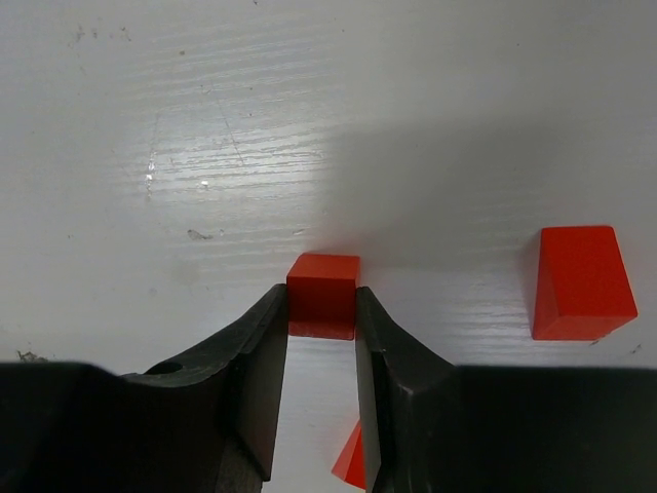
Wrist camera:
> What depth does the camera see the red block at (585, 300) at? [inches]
5.4in
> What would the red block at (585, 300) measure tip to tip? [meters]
0.045m
